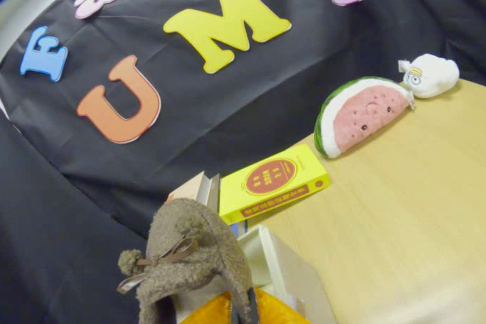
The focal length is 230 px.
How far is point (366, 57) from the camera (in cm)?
66.1
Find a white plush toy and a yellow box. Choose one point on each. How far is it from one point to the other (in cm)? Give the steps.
White plush toy: pixel (421, 82), depth ≈ 43.8 cm
Yellow box: pixel (289, 175), depth ≈ 54.6 cm
Gap in the image plane ≈ 49.4 cm
Depth gap = 54.6 − 43.8 = 10.8 cm
Straight-line distance = √(gap in the image plane² + depth gap²) = √(49.4² + 10.8²) = 50.6 cm
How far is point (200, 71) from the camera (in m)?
0.67
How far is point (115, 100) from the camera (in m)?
0.68
